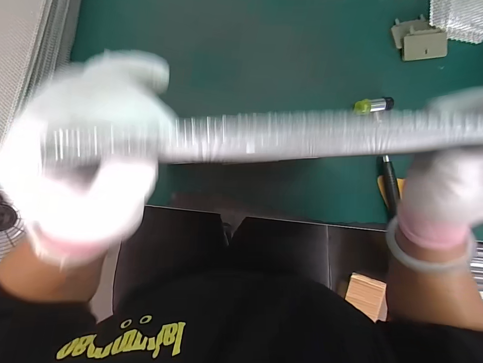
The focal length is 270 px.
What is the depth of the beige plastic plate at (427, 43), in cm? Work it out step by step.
Opposite edges: (402, 47), (447, 42)
Actual size ≈ 8.3 cm
Size in the image = √((447 - 402)² + (47 - 42)²) = 45 px
Depth = focal length · actual size / size in the image = 270 · 8.3 / 45 = 49.8 cm
